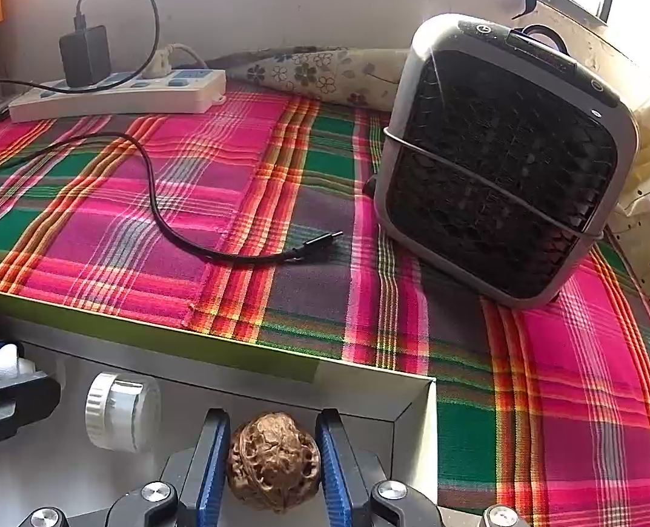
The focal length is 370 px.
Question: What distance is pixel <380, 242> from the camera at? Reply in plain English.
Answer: Looks like 20.9 centimetres.

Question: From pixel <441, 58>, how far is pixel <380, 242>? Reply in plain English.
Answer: Straight line: 10.7 centimetres.

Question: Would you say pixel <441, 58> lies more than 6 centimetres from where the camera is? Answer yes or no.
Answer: Yes.

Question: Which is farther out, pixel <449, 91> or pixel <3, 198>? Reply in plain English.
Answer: The more distant is pixel <3, 198>.

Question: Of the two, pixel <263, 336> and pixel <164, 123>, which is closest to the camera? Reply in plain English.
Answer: Should be pixel <263, 336>.

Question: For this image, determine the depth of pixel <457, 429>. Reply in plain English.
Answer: The depth is 13.7 centimetres.

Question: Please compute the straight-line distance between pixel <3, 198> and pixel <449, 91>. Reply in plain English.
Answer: Straight line: 29.2 centimetres.

